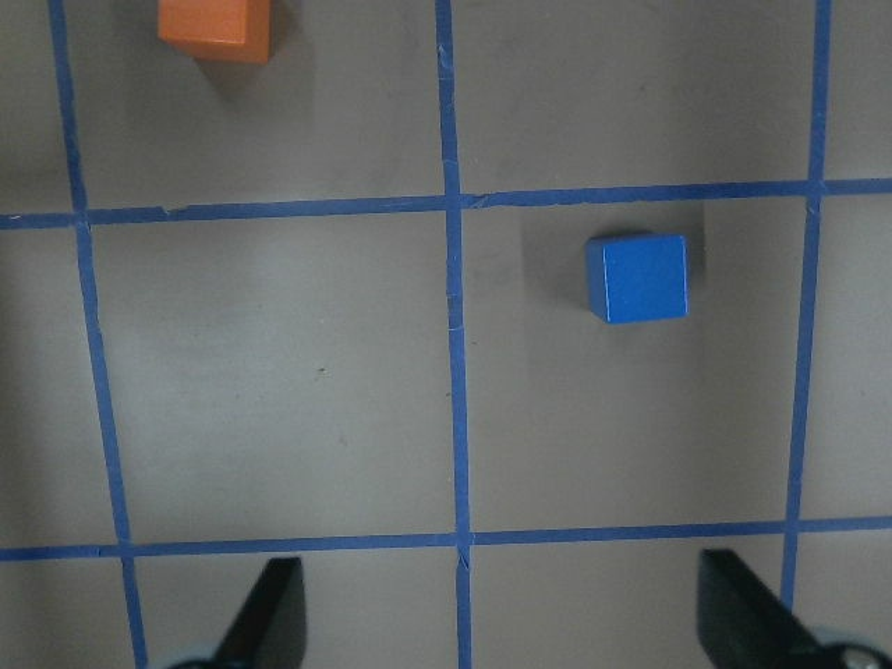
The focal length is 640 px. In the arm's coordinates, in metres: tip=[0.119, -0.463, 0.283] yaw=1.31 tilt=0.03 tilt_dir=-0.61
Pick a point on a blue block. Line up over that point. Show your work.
Blue block: at (636, 271)
Spot straight below the gripper: (472, 368)
Error right in the picture ~ 0.097 m
Error up in the picture ~ 0.066 m
Picture right, in the arm's axes = (cos(yaw), sin(yaw)) = (cos(1.31), sin(1.31)) = (0.258, 0.966)
Picture up, in the arm's axes = (-sin(yaw), cos(yaw)) = (-0.966, 0.258)
Move = error right * picture right + error up * picture up = 0.097 * (0.258, 0.966) + 0.066 * (-0.966, 0.258) = (-0.039, 0.111) m
Target = tip + move = (0.119, -0.463) + (-0.039, 0.111) = (0.080, -0.352) m
Length of the move = sqrt((-0.039)**2 + 0.111**2) = 0.118 m
Lined up to begin with (within 0.02 m)? 0.118 >= 0.02, so no
